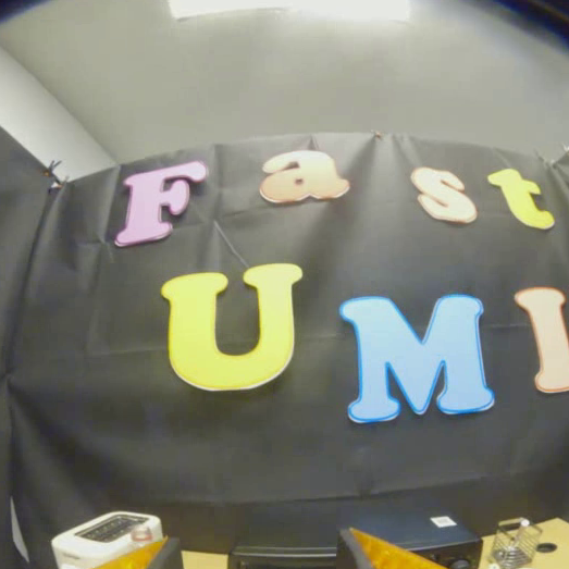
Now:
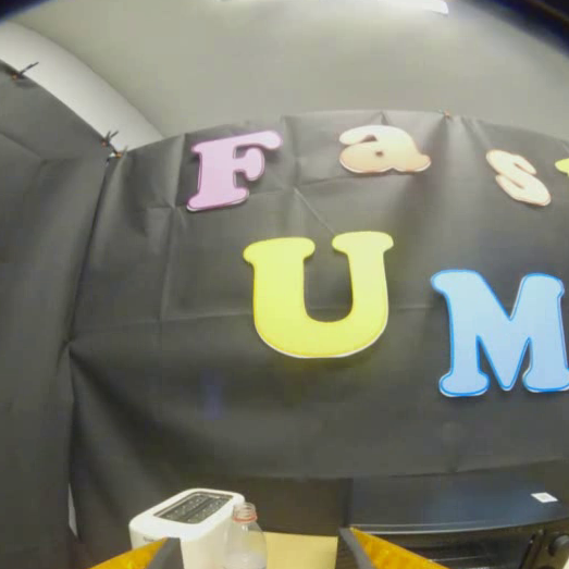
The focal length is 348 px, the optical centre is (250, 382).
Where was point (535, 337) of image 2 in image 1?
[450, 360]
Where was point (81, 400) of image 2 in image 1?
[18, 429]
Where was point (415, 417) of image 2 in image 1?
[326, 442]
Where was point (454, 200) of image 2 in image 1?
[371, 224]
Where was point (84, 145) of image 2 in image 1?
[26, 177]
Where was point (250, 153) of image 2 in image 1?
[176, 186]
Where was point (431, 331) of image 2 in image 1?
[340, 359]
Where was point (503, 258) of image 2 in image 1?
[419, 280]
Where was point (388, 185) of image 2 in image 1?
[305, 213]
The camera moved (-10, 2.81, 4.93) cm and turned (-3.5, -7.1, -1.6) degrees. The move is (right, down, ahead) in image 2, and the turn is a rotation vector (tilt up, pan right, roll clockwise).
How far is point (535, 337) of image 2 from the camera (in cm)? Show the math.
Same point in image 1: (450, 360)
Lens distortion: too large to triangulate
Depth ~ 59.0 cm
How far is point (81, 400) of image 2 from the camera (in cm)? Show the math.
Same point in image 1: (18, 429)
Lens distortion: too large to triangulate
Depth ~ 88.2 cm
